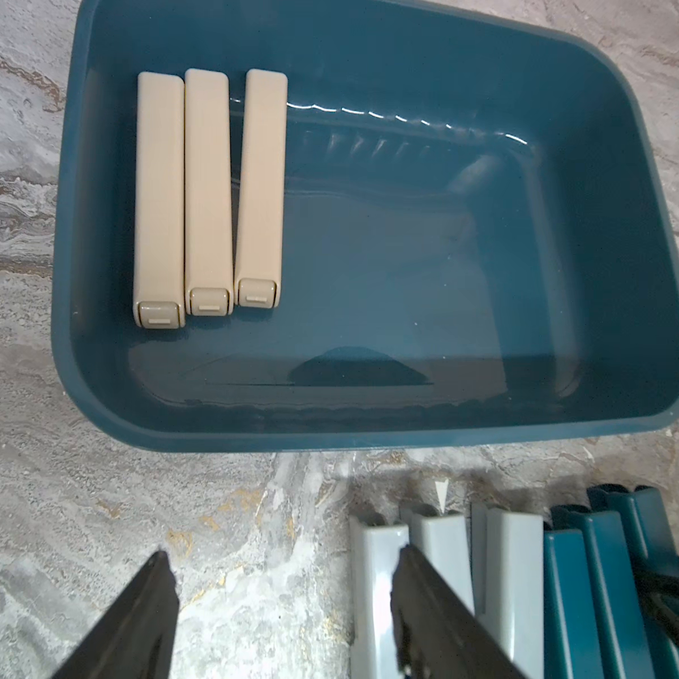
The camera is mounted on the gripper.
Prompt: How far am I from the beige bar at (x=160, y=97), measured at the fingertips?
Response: About 23.7 centimeters.

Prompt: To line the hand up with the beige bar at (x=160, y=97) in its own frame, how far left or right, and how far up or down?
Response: Left: 7.3 centimeters and up: 10.9 centimeters.

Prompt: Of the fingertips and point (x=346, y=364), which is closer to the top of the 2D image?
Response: Point (x=346, y=364).

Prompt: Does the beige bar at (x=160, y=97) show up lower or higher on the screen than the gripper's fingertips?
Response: Higher.

